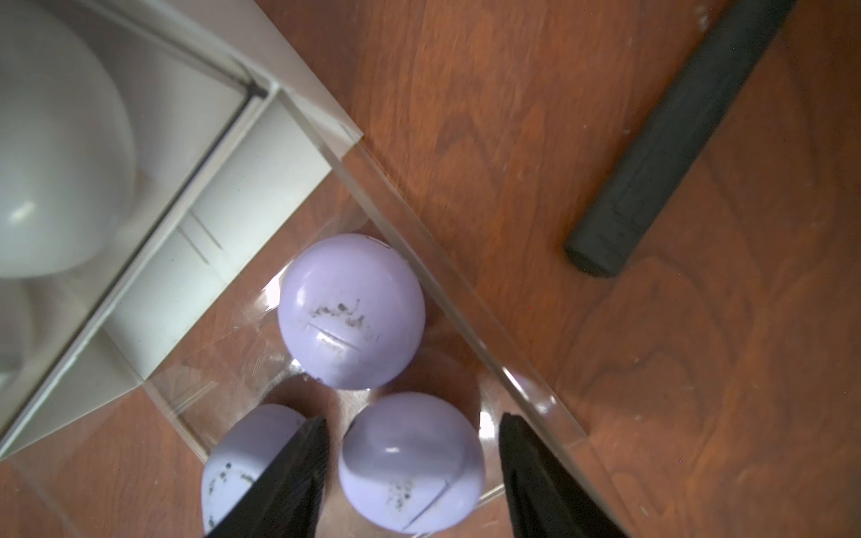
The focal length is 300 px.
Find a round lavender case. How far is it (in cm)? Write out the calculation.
Position in the image: (408, 475)
Opposite edges: (338, 463), (483, 463)
Size in pixels = 483 − 338 = 145 px
Actual size ≈ 4.6 cm
Depth = focal length × actual size ÷ size in pixels = 300 × 4.6 ÷ 145 = 9.5 cm
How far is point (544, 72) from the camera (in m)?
0.096
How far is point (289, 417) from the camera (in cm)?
11.7
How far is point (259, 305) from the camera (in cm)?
12.6
